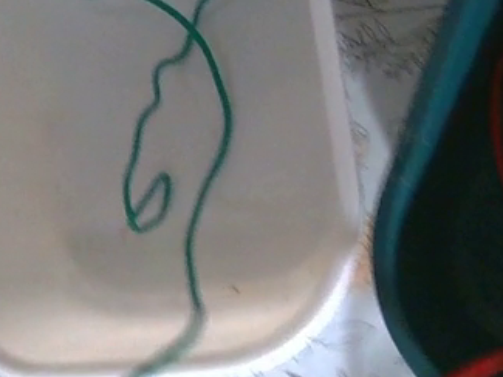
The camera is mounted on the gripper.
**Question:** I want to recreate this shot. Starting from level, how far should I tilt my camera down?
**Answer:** 68°

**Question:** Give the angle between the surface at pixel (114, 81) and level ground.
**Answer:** 0°

